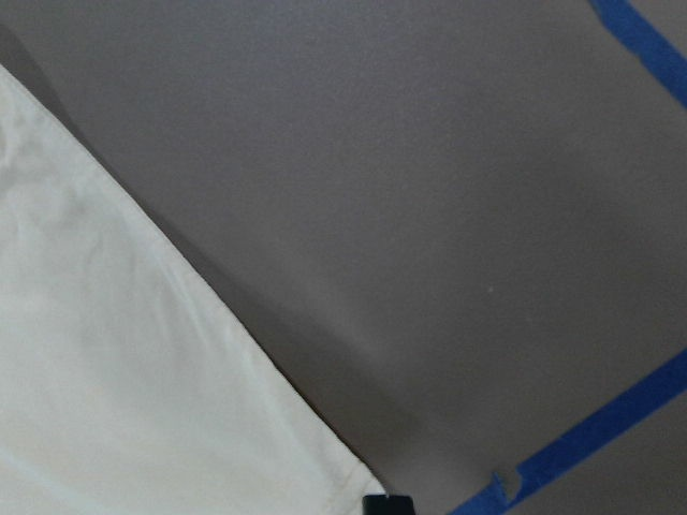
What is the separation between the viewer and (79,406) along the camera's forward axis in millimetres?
208

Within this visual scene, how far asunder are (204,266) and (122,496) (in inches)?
3.94

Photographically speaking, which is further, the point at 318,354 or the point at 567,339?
the point at 318,354

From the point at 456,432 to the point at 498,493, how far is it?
0.078ft

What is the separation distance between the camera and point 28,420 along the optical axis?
214 mm

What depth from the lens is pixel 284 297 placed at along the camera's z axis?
190mm

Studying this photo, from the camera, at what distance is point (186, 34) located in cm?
20.2

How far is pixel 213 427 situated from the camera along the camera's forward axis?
194 millimetres

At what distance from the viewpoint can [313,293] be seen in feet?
0.615

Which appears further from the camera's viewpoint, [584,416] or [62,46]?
[62,46]

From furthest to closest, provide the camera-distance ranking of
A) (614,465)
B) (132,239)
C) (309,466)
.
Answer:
1. (132,239)
2. (309,466)
3. (614,465)

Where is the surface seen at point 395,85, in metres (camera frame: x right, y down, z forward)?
(0.018, -0.062, 0.180)

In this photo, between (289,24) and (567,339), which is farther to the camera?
(289,24)

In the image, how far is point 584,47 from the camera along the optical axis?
165 mm

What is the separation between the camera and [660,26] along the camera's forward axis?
159 millimetres

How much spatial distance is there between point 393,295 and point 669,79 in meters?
0.113

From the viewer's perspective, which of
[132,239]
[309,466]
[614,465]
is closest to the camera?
[614,465]

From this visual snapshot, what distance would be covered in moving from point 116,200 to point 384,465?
15.1cm

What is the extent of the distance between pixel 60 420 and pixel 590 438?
207 mm

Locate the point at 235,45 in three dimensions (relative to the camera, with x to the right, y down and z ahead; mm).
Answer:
(-43, -83, 196)

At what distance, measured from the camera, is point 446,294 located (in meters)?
0.175

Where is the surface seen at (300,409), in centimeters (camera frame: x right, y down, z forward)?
(-1.7, 5.8, 18.6)

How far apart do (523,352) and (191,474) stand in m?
0.135
